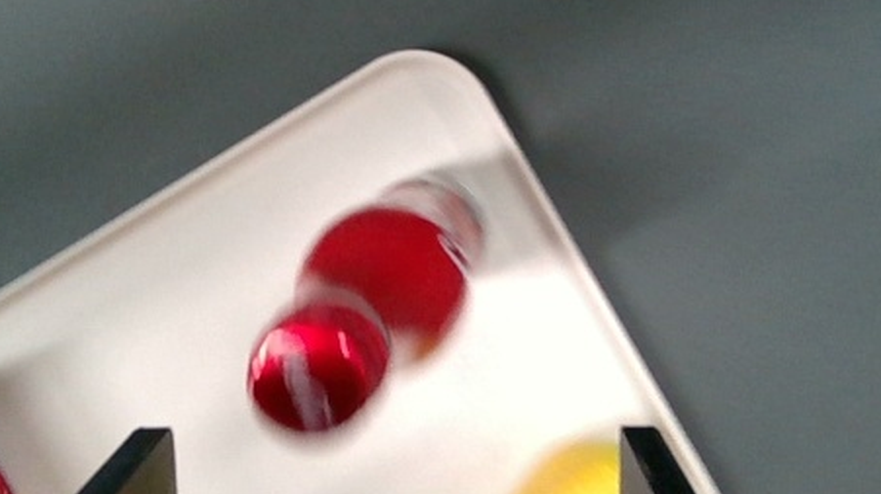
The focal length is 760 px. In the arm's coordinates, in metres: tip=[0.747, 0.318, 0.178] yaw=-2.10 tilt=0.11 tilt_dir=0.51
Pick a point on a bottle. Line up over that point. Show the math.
Bottle: at (381, 278)
Spot straight below the gripper: (430, 336)
Error right in the picture ≈ -0.013 m
Error up in the picture ≈ 0.020 m
Picture right, in the arm's axes = (cos(yaw), sin(yaw)) = (cos(-2.10), sin(-2.10)) = (-0.505, -0.863)
Picture up, in the arm's axes = (-sin(yaw), cos(yaw)) = (0.863, -0.505)
Move = error right × picture right + error up × picture up = -0.013 × (-0.505, -0.863) + 0.020 × (0.863, -0.505) = (0.024, 0.001) m
New position = tip + move = (0.747, 0.318) + (0.024, 0.001) = (0.771, 0.319) m
Distance to move = √(0.024² + 0.001²) = 0.024 m
Lined up already (within 0.02 m)? 0.024 ≥ 0.02, so no
